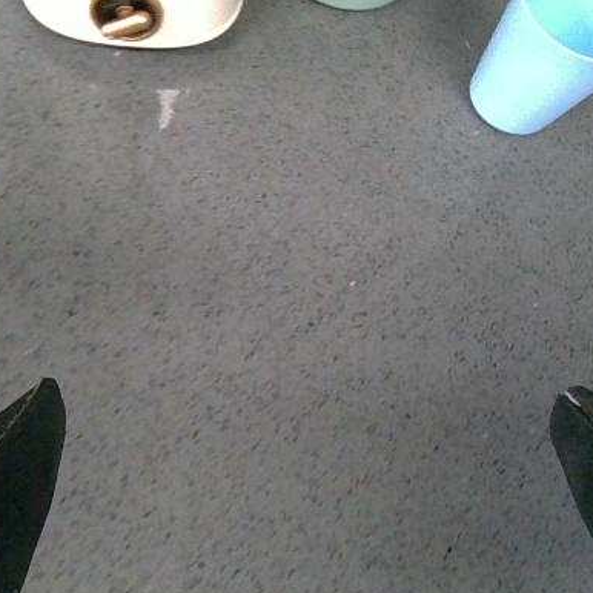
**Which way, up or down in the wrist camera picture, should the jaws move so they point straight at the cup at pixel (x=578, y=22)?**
Up.

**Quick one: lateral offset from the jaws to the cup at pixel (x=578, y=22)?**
Right by 0.190 meters.

